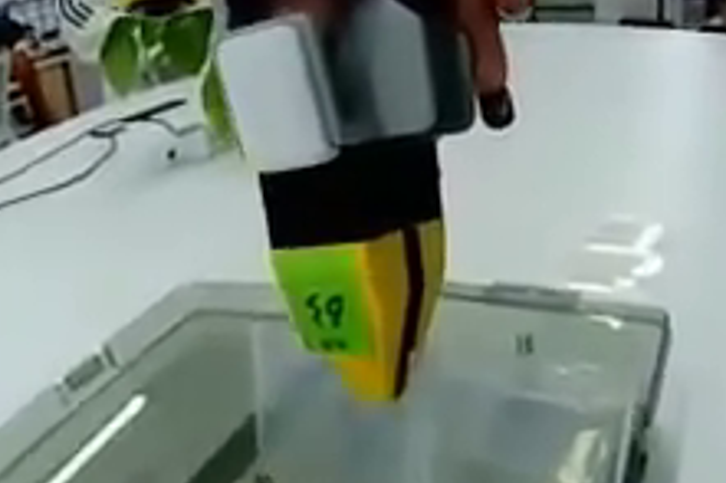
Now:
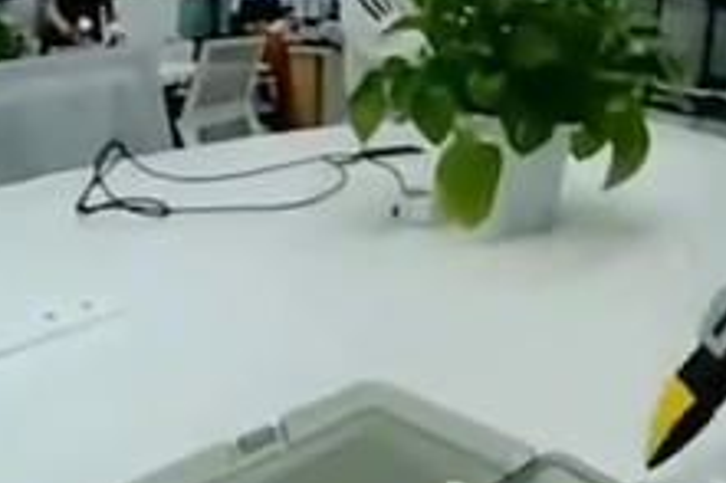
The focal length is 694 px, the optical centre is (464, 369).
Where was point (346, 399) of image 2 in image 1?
[165, 309]
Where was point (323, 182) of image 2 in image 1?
[94, 154]
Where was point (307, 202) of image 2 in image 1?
[81, 175]
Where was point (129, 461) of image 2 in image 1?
out of view
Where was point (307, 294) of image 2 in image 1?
[103, 248]
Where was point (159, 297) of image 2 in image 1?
out of view
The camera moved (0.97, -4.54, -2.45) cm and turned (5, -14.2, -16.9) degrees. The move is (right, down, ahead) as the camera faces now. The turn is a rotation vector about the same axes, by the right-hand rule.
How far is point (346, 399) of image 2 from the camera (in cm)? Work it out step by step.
In image 1: (165, 309)
Lens distortion: too large to triangulate
Depth by eye ~ 36.4 cm
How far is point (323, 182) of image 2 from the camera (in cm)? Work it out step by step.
In image 1: (94, 154)
Lens distortion: too large to triangulate
Depth by eye ~ 90.4 cm
